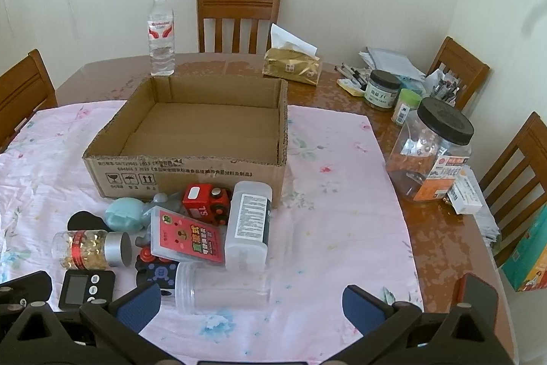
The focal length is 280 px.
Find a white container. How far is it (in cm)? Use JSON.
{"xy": [246, 248], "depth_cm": 26.3}
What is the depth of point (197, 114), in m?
0.469
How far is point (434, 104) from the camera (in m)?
0.323
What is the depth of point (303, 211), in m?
0.365
